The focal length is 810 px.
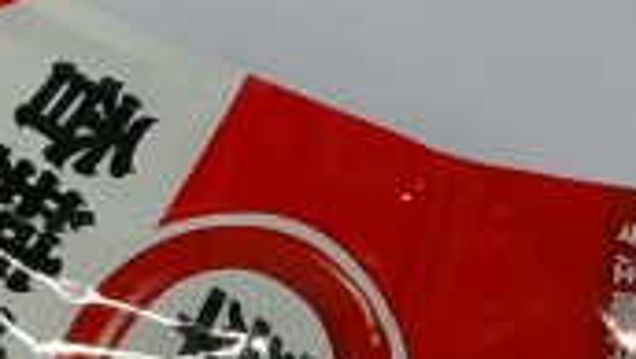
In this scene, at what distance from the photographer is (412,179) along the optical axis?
0.614 ft

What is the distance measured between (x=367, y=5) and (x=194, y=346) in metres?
0.11

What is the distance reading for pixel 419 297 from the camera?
0.552 feet

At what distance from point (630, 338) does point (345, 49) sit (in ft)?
0.32

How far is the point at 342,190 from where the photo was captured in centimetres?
18.2

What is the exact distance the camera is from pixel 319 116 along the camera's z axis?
194 millimetres

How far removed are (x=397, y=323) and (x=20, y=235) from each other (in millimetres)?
76

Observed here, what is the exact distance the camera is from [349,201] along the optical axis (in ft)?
0.59

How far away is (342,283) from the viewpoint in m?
0.17

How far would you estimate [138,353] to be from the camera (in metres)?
0.15

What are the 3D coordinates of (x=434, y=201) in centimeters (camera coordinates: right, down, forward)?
(2.6, 0.5, 18.4)

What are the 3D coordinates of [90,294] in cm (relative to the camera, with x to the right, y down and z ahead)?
(-4.3, 2.1, 15.1)

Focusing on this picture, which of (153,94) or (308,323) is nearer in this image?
(308,323)

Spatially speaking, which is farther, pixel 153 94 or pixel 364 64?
pixel 364 64

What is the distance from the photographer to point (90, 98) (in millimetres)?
172

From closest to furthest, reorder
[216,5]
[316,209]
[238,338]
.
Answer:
[238,338] → [316,209] → [216,5]

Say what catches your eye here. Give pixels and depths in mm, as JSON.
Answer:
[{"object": "flat red pouch", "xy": [220, 283], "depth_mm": 160}]

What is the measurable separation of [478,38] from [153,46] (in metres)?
0.09
